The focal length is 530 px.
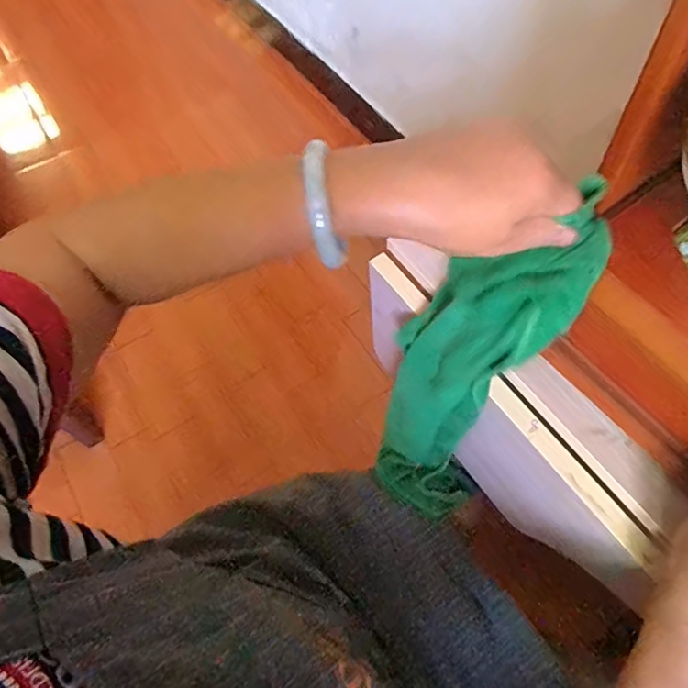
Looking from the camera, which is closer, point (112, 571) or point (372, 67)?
point (112, 571)

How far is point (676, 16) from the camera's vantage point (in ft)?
0.897

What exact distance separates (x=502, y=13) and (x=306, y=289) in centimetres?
78.0

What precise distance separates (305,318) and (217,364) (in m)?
0.246

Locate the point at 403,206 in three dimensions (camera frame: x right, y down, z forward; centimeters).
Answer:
(3.3, -7.7, 30.1)

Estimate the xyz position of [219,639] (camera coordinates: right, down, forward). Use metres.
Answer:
(-0.066, 0.158, 0.283)

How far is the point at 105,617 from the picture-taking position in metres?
0.248

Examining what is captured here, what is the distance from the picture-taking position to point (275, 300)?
136.9cm

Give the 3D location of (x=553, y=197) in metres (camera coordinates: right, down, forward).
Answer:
(0.124, -0.086, 0.313)

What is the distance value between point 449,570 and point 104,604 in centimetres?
45.9

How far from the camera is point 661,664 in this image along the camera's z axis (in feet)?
1.007

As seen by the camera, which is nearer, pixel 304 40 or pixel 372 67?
pixel 372 67

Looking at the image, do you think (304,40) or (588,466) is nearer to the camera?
(588,466)

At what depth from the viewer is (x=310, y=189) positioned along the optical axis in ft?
0.970

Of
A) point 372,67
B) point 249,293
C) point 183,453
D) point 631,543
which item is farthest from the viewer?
point 372,67

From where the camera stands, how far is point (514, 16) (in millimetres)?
1199

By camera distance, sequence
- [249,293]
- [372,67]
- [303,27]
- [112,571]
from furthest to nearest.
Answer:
[303,27], [372,67], [249,293], [112,571]

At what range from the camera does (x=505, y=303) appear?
36.9 centimetres

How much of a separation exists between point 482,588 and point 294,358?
826 millimetres

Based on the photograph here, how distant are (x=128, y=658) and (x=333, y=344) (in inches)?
44.06

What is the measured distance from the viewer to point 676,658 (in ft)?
0.997

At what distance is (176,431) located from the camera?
48.76 inches
